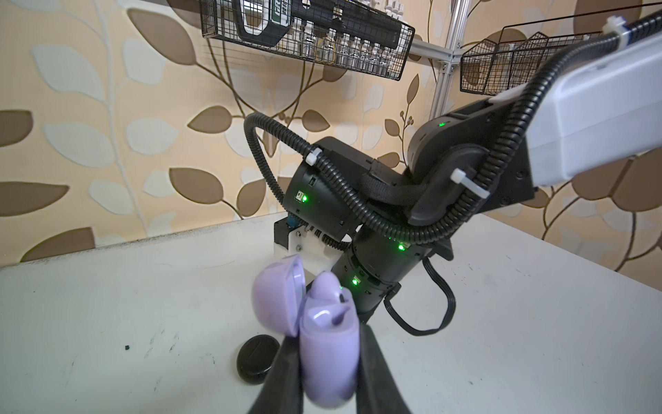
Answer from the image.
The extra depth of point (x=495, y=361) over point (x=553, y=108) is 17.5 cm.
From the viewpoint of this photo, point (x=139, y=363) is 26.1 cm away.
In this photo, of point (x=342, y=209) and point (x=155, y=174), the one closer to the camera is point (x=342, y=209).
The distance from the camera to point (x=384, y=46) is 44.5 cm.
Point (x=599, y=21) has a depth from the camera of 49.4 cm.
